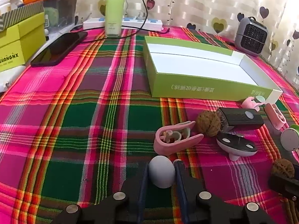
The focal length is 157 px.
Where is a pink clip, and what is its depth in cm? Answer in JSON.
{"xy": [176, 137], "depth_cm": 14.7}
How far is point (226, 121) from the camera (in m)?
0.158
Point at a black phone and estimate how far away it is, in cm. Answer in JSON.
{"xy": [60, 49], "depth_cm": 24.7}
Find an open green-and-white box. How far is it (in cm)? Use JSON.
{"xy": [202, 88], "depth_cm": 19.1}
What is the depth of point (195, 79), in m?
0.179
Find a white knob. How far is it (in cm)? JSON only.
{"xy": [162, 174], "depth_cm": 11.0}
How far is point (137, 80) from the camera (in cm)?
21.4
